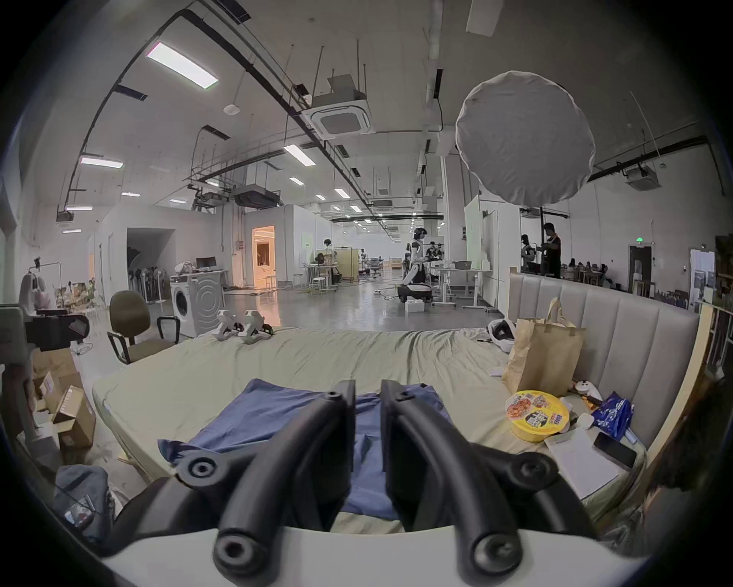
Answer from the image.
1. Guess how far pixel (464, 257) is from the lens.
approximately 226.4 inches
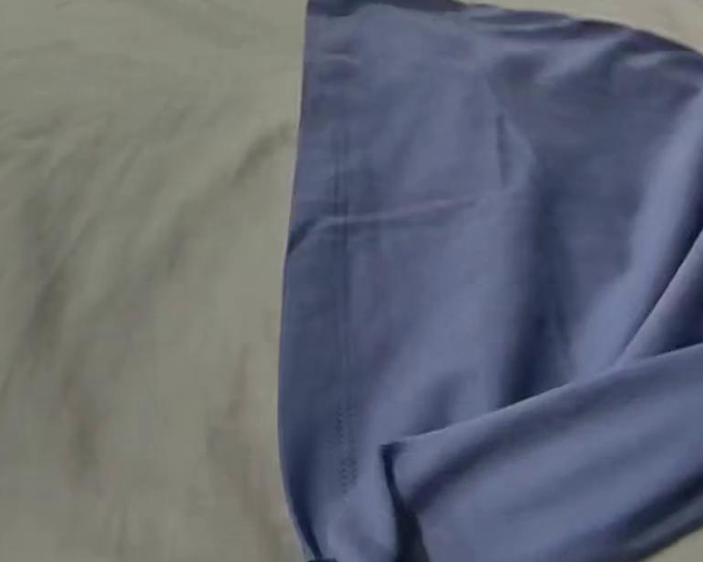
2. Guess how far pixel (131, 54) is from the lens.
approximately 11.4 inches
